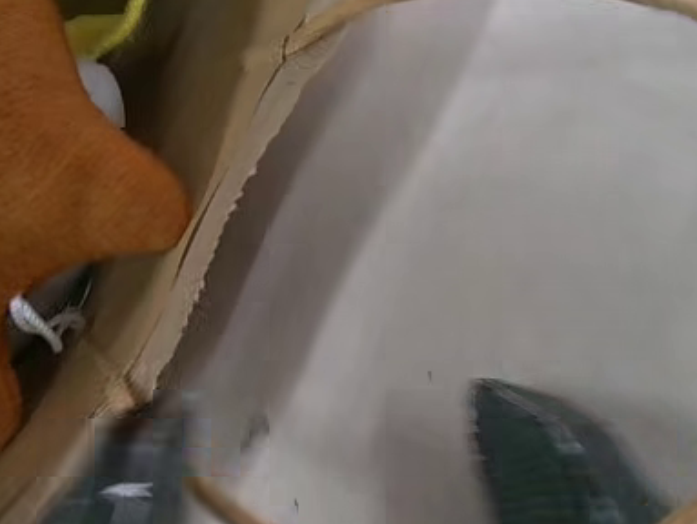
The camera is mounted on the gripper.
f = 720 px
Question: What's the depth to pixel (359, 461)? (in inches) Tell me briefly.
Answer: Pixel (359, 461) has a depth from the camera of 4.8 in.

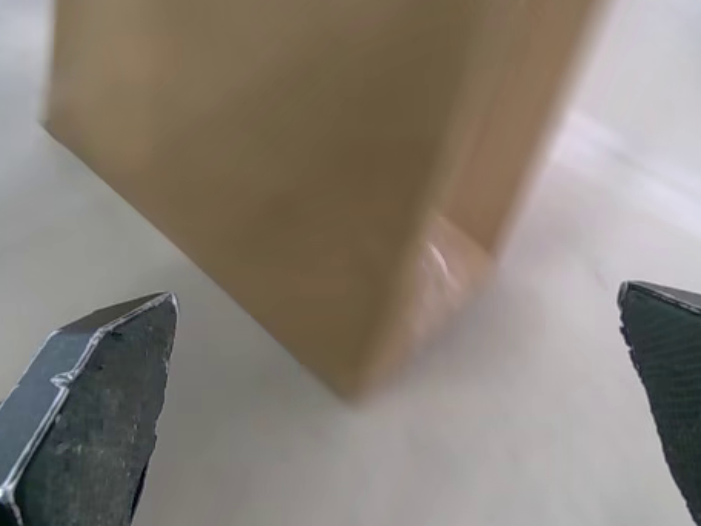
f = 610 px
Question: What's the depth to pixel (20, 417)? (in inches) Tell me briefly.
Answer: Pixel (20, 417) has a depth from the camera of 2.5 in.

